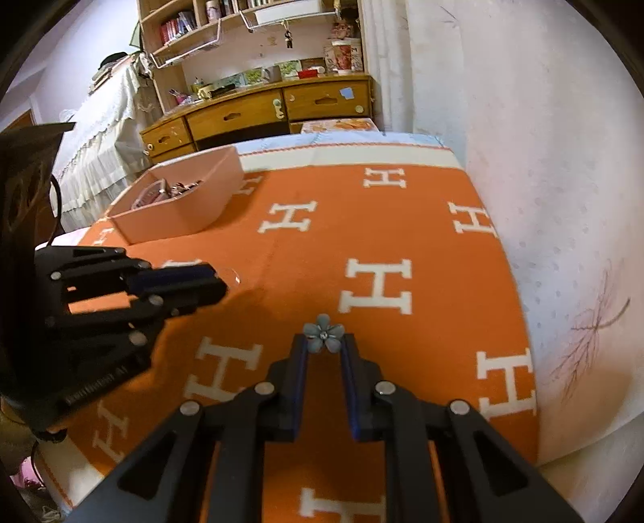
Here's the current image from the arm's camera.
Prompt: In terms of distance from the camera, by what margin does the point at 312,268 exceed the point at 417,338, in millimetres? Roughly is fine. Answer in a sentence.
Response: Seen from the camera, the point at 312,268 lies further off than the point at 417,338 by about 45 mm.

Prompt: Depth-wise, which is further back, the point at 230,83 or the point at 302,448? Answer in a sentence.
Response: When the point at 230,83 and the point at 302,448 are compared by camera distance, the farther is the point at 230,83.

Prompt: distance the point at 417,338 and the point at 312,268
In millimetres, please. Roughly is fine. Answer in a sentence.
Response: Measured point to point, the point at 417,338 and the point at 312,268 are 88 mm apart.

